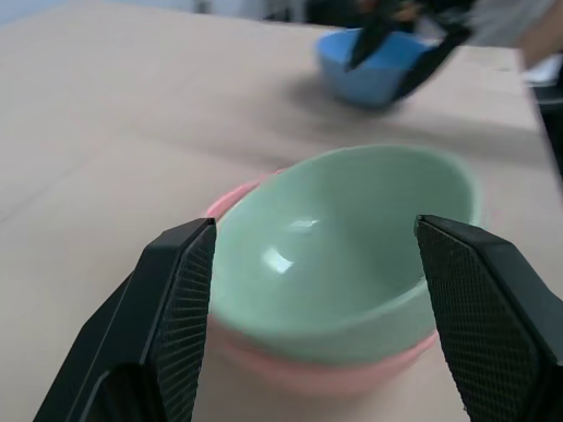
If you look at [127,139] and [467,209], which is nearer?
[467,209]

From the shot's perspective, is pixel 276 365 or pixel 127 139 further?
pixel 127 139

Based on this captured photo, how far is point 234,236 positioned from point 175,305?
16.0cm

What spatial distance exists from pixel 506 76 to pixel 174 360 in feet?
2.08

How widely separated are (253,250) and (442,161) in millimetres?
107

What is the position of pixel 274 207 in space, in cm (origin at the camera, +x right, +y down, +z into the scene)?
(-0.4, -0.2, 24.8)

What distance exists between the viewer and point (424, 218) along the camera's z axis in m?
0.10

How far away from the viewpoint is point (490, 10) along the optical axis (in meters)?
0.29

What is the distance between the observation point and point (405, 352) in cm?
18.0

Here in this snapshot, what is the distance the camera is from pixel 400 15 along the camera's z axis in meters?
0.33

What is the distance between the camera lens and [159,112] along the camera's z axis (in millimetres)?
469

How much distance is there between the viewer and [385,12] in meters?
0.33

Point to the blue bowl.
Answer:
(363, 71)

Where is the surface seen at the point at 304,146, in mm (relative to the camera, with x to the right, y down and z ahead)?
(22, -62, 410)

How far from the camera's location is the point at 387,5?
1.068ft

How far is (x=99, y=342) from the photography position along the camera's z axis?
61 mm

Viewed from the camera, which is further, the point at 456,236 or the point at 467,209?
the point at 467,209
